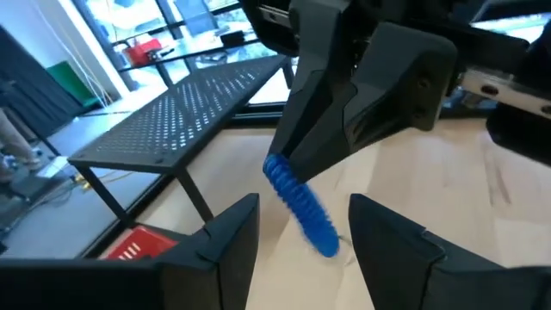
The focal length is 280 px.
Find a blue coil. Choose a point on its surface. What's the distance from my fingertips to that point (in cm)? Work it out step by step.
Where the fingertips would meet: pixel (303, 206), depth ≈ 11.0 cm
Blue coil: pixel (294, 190), depth ≈ 11.5 cm
Ahead = object depth − fingertip depth = 11.5 − 11.0 = 0.5 cm
Right of the fingertips ≈ -0.4 cm
Down from the fingertips ≈ -0.6 cm
Total distance = √(ahead² + right² + down²) = √(0.5² + (-0.4)² + (-0.6)²) = 0.9 cm
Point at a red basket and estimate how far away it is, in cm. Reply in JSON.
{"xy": [146, 244], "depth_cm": 38.0}
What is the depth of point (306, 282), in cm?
30.9
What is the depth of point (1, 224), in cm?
231.0
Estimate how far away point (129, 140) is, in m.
0.389
